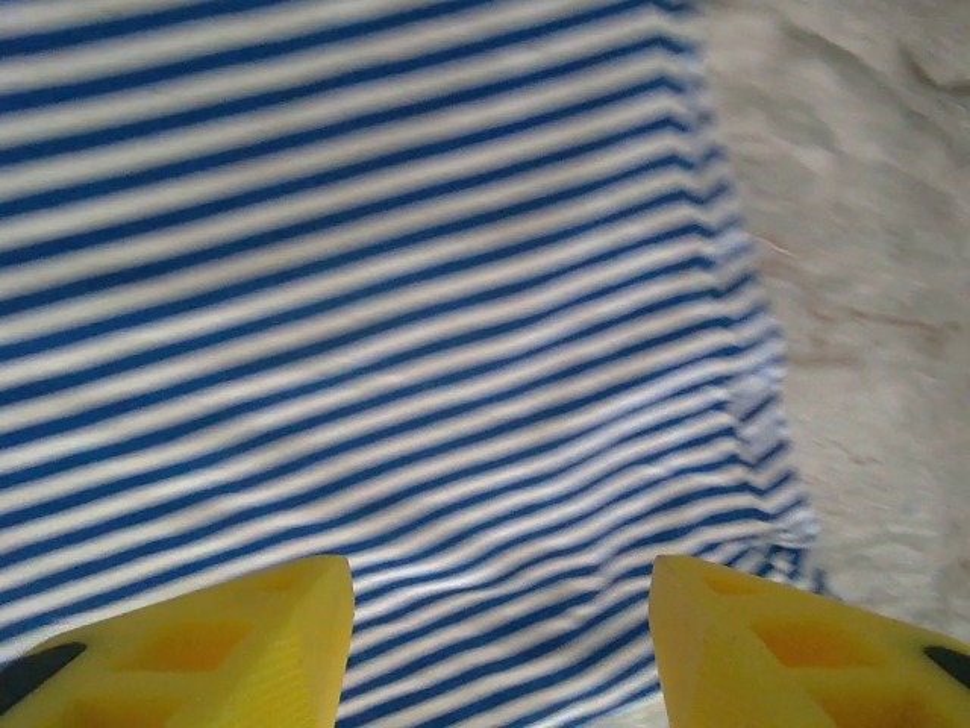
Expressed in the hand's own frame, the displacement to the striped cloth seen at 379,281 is thirty millimetres left, twenty-seven millimetres up and seventy-three millimetres forward.
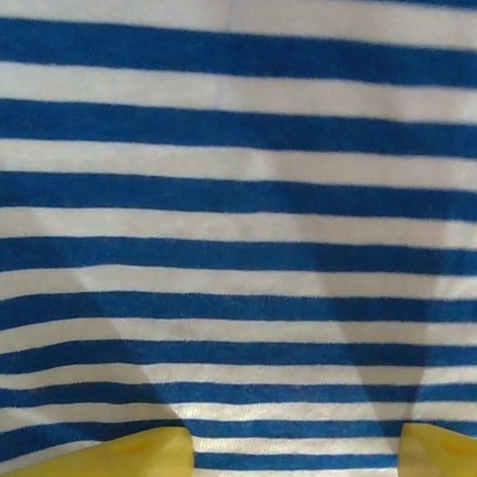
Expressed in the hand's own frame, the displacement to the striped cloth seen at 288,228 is one millimetre left, forty-eight millimetres up and one millimetre back.
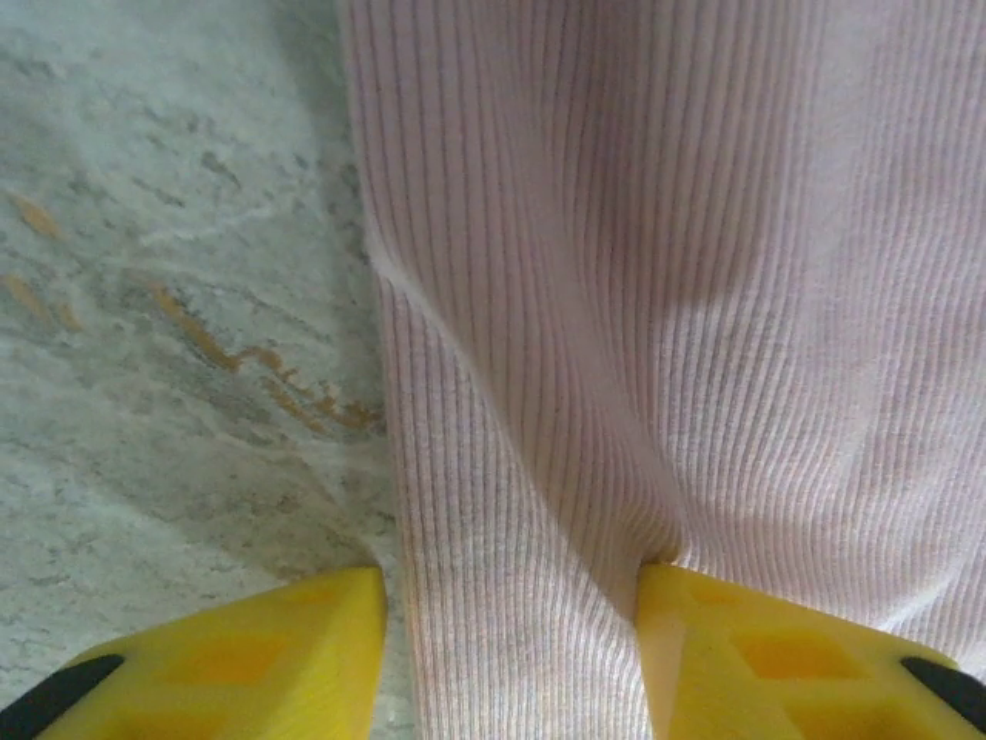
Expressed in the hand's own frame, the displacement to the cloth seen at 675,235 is nineteen millimetres right, fifty-six millimetres up and one millimetre forward.
